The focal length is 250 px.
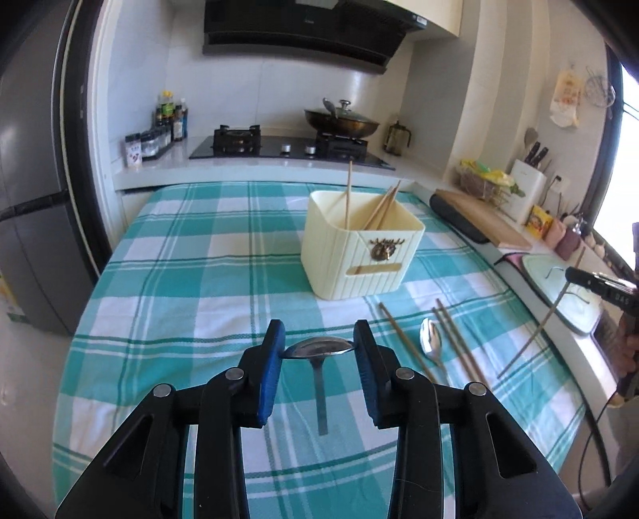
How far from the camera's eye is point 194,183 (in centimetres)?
62.5

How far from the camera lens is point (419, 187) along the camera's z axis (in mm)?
790

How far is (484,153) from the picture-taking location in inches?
33.71

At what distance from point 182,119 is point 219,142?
0.334 meters

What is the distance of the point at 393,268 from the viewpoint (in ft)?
1.198

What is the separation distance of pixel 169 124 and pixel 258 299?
973 mm

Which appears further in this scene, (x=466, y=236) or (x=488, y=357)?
(x=466, y=236)

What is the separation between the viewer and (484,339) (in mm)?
341

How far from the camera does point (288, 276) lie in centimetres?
39.9

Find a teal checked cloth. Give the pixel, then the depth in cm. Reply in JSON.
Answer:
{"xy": [191, 287], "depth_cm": 34.1}

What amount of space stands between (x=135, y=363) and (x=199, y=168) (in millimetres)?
564

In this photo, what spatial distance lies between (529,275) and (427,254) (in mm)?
258

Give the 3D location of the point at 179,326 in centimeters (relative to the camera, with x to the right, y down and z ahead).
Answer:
(-18.3, 8.2, 28.3)

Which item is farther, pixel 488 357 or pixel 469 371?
pixel 488 357

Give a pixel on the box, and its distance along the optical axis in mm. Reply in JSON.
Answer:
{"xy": [359, 250], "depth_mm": 319}

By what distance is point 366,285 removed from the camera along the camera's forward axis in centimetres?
37.1

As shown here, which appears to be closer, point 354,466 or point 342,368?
point 354,466

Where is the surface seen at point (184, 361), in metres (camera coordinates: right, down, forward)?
(-0.159, 0.116, 0.247)

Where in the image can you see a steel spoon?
(318,347)

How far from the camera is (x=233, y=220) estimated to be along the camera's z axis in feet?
1.669
